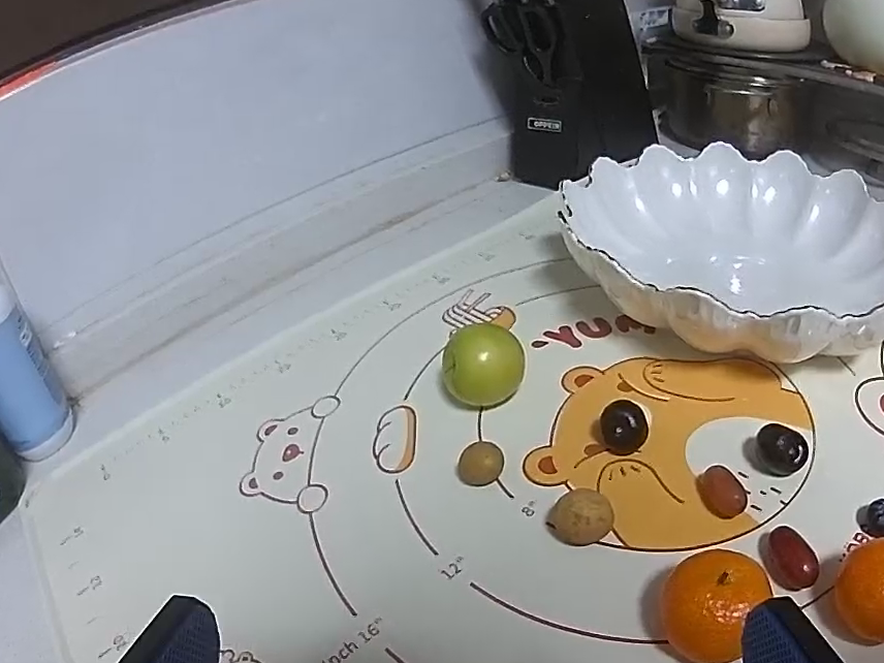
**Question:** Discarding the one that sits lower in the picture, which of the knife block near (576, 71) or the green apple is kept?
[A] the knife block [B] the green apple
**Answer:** [A]

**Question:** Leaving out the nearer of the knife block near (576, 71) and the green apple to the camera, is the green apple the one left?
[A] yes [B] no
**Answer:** [B]

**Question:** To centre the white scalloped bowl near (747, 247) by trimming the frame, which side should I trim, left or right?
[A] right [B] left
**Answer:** [B]

